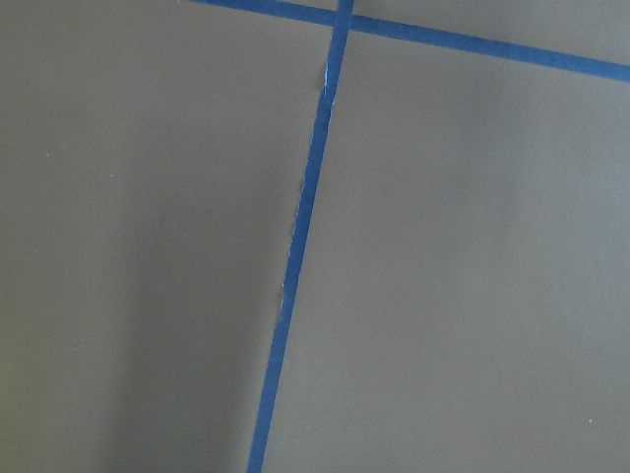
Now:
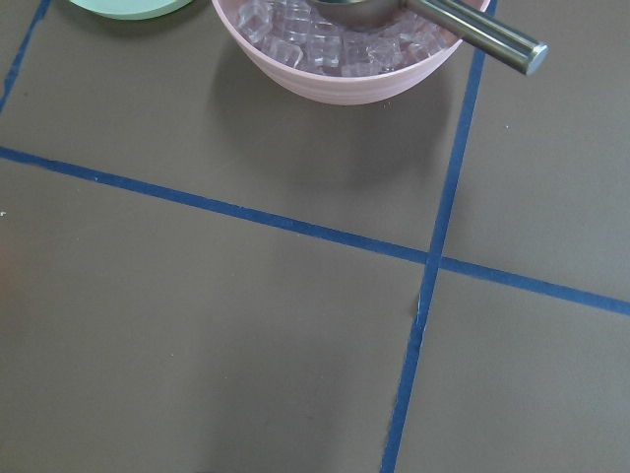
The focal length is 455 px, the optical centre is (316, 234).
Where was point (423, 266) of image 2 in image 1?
[331, 29]
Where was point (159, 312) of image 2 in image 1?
[27, 108]
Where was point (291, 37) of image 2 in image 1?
out of view
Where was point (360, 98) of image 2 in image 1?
out of view
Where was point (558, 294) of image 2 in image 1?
[489, 50]
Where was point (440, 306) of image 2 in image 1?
[351, 76]
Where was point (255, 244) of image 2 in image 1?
[128, 17]
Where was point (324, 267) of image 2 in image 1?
[213, 39]
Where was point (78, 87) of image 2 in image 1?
out of view
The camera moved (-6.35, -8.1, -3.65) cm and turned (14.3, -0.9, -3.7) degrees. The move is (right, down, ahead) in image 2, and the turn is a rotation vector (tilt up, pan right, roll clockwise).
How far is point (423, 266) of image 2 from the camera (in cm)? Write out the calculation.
Match in image 1: (331, 29)
Lens distortion: small
With the camera's turn undone = (331, 29) rotated by (-14.3, 0.9, 3.7) degrees = (346, 155)
Shift in y = 155 - 266 = -111 px
Pixels from centre = 155 - 234 = -79 px
Depth = (focal length * move down - pixels from centre * move ahead) / shift = (455 * (-8.1) - (-79) * (-3.65)) / (-111) = (-3685.5 - 288.35) / (-111) = -3973.85 / (-111) = 35.8 cm
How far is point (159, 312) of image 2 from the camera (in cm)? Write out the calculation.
Match in image 1: (27, 108)
Lens distortion: small
With the camera's turn undone = (27, 108) rotated by (-14.3, 0.9, 3.7) degrees = (53, 208)
Shift in x = 53 - 159 = -106 px
Pixels from centre = 53 - 316 = -263 px
Depth = (focal length * move right - pixels from centre * move ahead) / shift = (455 * (-6.35) - (-263) * (-3.65)) / (-106) = (-2889.25 - 959.95) / (-106) = -3849.2 / (-106) = 36.3 cm
